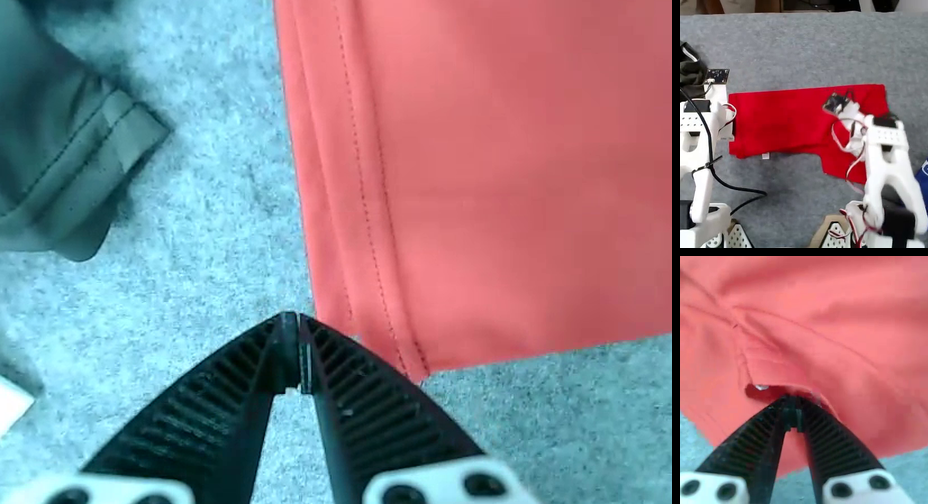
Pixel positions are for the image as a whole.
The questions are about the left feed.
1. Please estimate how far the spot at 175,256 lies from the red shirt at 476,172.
10.1 centimeters
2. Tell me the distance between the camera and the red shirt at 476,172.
16.2 centimeters
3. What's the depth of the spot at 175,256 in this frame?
16.9 centimeters
